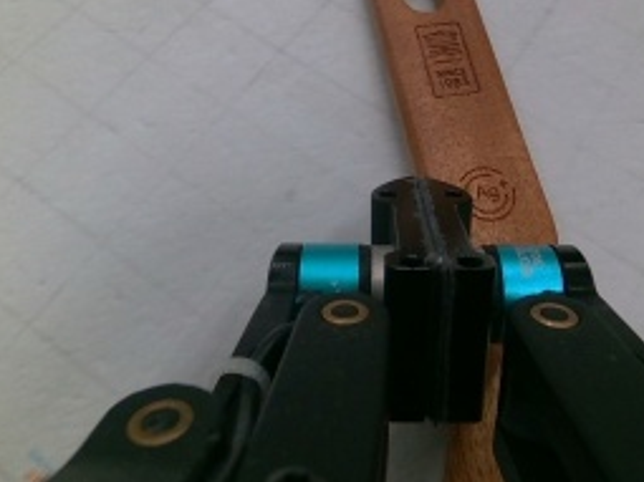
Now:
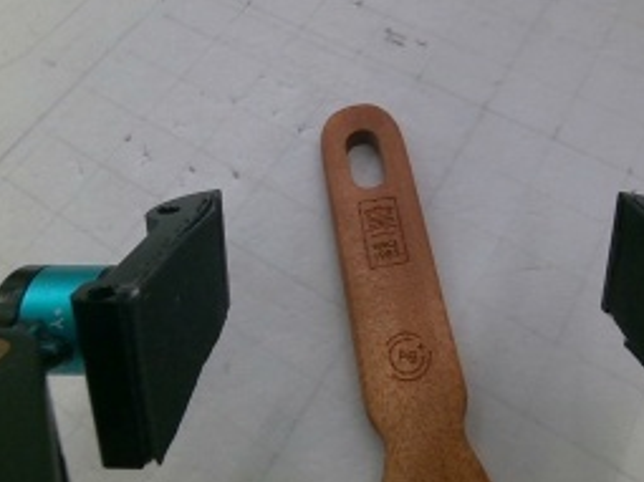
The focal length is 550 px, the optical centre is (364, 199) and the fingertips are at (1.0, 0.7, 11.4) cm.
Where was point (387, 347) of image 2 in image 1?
[462, 183]
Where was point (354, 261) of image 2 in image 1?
[416, 88]
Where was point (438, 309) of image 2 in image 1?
[518, 143]
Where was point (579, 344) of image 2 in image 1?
out of view
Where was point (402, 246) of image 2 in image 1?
[471, 74]
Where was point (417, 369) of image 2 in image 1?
[501, 208]
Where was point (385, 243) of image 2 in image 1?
[450, 71]
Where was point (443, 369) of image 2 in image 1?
[530, 209]
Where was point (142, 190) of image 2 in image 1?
out of view
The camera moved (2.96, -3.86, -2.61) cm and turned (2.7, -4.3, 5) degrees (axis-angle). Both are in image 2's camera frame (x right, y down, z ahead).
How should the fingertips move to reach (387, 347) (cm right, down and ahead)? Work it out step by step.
Same point in image 1: (462, 183)
Lens distortion: small
Without the rotation = (462, 183) rotated by (-2.7, 4.3, -5) degrees = (504, 198)
Parallax in y = 198 - 347 = -149 px
Pixels from centre = 198 - 199 = -1 px
Depth = (focal length · move down - pixels from centre · move ahead) / parallax = (550 · (-3.86) - (-1) · (-2.61)) / (-149) = (-2123 - 2.61) / (-149) = -2125.61 / (-149) = 14.3 cm
Right of the camera = (x - centre x) · depth / focal length = (387 - 364) · 14.3 / 550 = 0.6 cm
Down from the camera = (y - centre y) · depth / focal length = (347 - 199) · 14.3 / 550 = 3.8 cm
From the fingertips = (right, down, depth) - fingertips = (0.6, 3.8, 14.3) - (1.0, 0.7, 11.4) = (-0.4, 3.1, 2.9) cm
Between the fingers? no
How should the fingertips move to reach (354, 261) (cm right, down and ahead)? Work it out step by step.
Same point in image 1: (416, 88)
Lens distortion: small
Without the rotation = (416, 88) rotated by (-2.7, 4.3, -5) degrees = (449, 108)
Parallax in y = 108 - 261 = -153 px
Pixels from centre = 108 - 199 = -91 px
Depth = (focal length · move down - pixels from centre · move ahead) / parallax = (550 · (-3.86) - (-91) · (-2.61)) / (-153) = (-2123 - 237.51) / (-153) = -2360.51 / (-153) = 15.4 cm
Right of the camera = (x - centre x) · depth / focal length = (354 - 364) · 15.4 / 550 = -0.3 cm
Down from the camera = (y - centre y) · depth / focal length = (261 - 199) · 15.4 / 550 = 1.7 cm
From the fingertips = (right, down, depth) - fingertips = (-0.3, 1.7, 15.4) - (1.0, 0.7, 11.4) = (-1.3, 1.0, 4.0) cm
Between the fingers? no
